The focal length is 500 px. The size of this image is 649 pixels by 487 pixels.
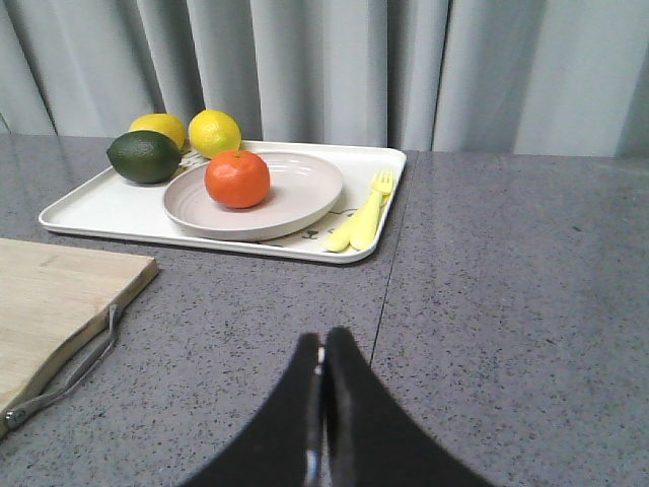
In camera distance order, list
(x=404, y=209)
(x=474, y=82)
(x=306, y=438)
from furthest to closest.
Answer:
(x=474, y=82), (x=404, y=209), (x=306, y=438)

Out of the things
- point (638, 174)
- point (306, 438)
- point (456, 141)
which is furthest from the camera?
point (456, 141)

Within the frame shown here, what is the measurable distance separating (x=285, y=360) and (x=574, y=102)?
1.645ft

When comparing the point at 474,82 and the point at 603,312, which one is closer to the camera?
the point at 603,312

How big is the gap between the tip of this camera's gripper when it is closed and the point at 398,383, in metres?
0.234

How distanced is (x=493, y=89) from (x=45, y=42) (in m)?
0.650

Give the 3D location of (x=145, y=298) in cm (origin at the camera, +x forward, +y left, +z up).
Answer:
(43.1, 15.1, -5.8)

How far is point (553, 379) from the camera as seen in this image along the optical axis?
330 millimetres

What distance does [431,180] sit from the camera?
1.979 ft

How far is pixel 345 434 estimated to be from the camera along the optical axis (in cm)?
7.5

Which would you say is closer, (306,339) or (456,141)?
(306,339)

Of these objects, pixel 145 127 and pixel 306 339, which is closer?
pixel 306 339

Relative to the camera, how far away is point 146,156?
1.955 feet

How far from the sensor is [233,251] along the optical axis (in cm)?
48.7

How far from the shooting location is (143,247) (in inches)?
19.94

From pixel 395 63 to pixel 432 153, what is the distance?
12.8 cm

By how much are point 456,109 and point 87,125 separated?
1.881 feet

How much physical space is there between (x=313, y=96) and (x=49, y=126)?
453 millimetres

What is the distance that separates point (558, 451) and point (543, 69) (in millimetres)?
486

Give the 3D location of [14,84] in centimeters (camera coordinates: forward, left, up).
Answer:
(79.1, 48.2, 23.1)

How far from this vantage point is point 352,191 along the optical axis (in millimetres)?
584

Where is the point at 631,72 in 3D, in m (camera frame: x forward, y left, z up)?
(0.589, -0.363, 0.186)

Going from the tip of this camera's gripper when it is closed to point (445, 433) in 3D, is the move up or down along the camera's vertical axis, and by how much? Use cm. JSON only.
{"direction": "down", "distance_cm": 8.8}

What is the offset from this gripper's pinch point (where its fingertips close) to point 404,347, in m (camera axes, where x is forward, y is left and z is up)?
(0.247, -0.057, -0.052)

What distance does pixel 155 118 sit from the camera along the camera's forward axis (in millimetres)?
675

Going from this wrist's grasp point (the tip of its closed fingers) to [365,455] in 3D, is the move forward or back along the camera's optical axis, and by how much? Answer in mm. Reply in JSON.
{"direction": "back", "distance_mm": 50}

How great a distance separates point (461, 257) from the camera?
0.459 m
